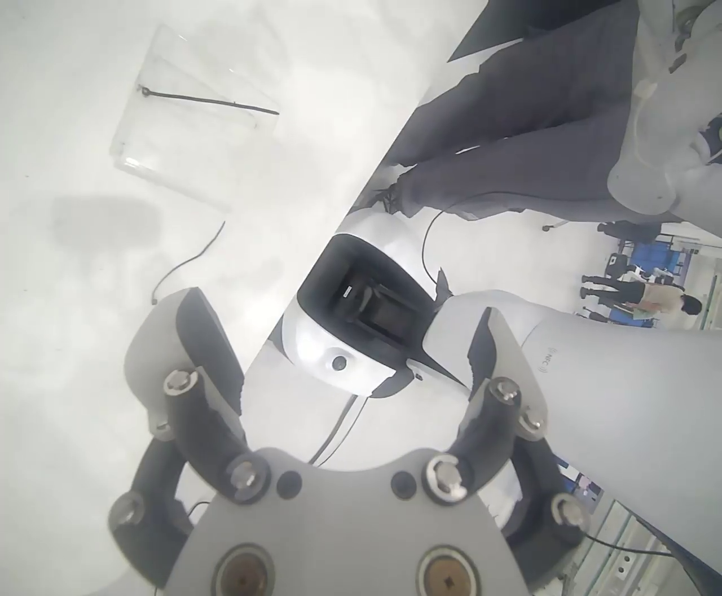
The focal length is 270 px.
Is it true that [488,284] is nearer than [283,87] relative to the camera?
No

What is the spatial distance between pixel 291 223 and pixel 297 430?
1.29 metres

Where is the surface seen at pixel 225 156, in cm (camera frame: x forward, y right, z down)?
(23.6, -11.2, -12.6)

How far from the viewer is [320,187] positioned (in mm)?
301

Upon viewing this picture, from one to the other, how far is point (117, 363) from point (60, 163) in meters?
0.16

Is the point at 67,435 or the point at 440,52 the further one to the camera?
the point at 440,52

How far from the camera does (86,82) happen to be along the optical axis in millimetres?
167

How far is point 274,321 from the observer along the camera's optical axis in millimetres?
312

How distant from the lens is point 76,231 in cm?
18.8

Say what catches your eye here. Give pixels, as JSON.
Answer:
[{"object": "clear sheet", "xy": [169, 147]}]

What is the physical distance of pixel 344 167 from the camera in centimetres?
31.2

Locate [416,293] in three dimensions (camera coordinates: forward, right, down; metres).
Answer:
(0.969, 0.236, -0.017)

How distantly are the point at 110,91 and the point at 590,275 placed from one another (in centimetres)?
437.8

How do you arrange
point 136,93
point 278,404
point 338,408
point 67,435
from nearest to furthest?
point 136,93
point 67,435
point 278,404
point 338,408

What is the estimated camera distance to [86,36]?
15.7 centimetres

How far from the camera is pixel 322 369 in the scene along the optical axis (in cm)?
82.2

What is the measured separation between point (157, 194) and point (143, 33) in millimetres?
116

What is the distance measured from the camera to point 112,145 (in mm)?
187
